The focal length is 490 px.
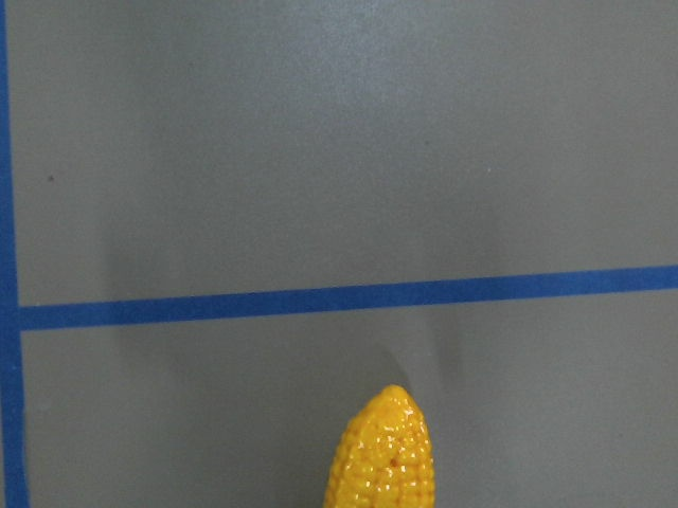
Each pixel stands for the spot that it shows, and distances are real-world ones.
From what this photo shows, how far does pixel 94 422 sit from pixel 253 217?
10.7cm

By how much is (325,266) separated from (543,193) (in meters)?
0.096

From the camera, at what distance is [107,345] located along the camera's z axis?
201mm

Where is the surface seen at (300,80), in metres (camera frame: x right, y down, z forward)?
(-0.016, -0.071, 0.202)

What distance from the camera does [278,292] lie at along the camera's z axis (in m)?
0.202

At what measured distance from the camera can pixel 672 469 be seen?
0.682ft

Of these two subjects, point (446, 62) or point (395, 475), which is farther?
point (446, 62)

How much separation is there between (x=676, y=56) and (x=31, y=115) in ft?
0.887

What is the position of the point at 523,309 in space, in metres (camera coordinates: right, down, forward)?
(0.077, 0.024, 0.205)

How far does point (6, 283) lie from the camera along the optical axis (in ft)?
0.654

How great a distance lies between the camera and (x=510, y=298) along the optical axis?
0.205m

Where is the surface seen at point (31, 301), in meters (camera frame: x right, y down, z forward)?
(-0.126, 0.020, 0.200)

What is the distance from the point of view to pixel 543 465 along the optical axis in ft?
0.676

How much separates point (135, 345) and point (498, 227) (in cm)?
15.8

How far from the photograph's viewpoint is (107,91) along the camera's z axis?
200 millimetres

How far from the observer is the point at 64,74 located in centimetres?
19.9

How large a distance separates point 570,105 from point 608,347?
0.340 ft

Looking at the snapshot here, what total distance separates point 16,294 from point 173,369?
0.071m

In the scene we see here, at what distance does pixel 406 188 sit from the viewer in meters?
0.203

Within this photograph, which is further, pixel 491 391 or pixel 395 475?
pixel 491 391
